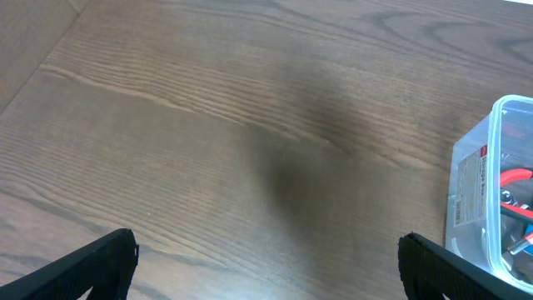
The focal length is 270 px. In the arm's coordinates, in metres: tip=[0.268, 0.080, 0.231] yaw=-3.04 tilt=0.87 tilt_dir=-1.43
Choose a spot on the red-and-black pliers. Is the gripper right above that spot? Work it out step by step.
Red-and-black pliers: at (515, 209)
Going straight down, the gripper lands at: (275, 263)
Offset right in the image: about 0.259 m
Offset up in the image: about 0.054 m
Image right, in the arm's axes = (cos(yaw), sin(yaw)) = (cos(-3.04), sin(-3.04)) = (-0.995, -0.101)
Image up, in the arm's axes = (-sin(yaw), cos(yaw)) = (0.101, -0.995)
Move = offset right * image right + offset up * image up = 0.259 * (-0.995, -0.101) + 0.054 * (0.101, -0.995) = (-0.252, -0.080) m
Target = tip + move = (0.268, 0.080) + (-0.252, -0.080) = (0.016, 0.000) m
Distance to move = sqrt((-0.252)^2 + (-0.080)^2) = 0.264 m
Lined up (within 0.02 m)? 0.264 >= 0.02, so no
